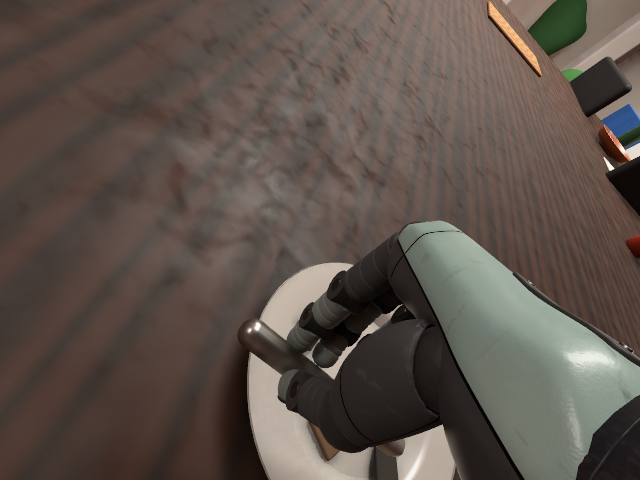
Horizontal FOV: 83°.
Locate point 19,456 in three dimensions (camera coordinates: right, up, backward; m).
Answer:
(-0.135, -0.097, -0.162)

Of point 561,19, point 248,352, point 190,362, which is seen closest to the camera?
point 190,362

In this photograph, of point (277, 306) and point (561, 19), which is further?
point (561, 19)

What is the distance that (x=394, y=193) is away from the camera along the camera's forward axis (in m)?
0.451

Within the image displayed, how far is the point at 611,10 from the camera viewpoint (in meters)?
4.079

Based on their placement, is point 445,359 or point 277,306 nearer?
point 445,359

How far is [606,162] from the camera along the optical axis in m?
1.619

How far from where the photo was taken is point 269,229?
0.306 meters

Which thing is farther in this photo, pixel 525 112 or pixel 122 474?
pixel 525 112

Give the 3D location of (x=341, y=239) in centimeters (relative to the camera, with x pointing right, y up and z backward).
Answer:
(2.1, 0.0, -35.5)

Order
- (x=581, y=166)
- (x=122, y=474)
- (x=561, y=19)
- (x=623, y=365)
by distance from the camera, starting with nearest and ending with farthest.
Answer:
(x=623, y=365) < (x=122, y=474) < (x=581, y=166) < (x=561, y=19)

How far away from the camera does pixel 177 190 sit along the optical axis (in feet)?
0.888

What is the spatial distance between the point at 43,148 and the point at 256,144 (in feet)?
0.543

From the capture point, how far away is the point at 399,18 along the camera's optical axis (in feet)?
2.570

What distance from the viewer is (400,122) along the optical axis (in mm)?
553

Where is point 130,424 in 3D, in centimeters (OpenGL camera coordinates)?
(-10.0, -9.7, -19.1)

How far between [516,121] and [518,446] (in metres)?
1.117

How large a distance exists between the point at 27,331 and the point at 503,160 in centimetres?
82.5

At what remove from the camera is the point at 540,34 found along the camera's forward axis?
421.6 centimetres

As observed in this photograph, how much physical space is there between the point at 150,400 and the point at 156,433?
0.017 meters

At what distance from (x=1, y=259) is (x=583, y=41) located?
5827mm

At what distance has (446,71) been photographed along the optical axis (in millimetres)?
814

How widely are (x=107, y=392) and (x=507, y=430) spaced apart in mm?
198
